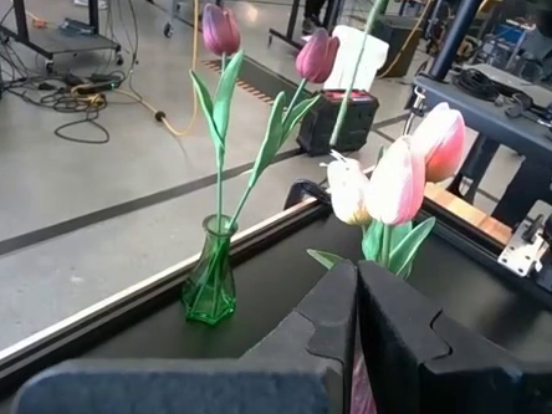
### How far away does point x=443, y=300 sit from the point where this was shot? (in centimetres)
58.7 cm

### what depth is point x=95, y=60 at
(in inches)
122.0 in

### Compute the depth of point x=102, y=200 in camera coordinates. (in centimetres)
190.5 cm

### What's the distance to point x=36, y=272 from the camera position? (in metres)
1.527 m

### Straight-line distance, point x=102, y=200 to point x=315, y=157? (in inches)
50.8 in

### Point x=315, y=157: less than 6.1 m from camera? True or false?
true

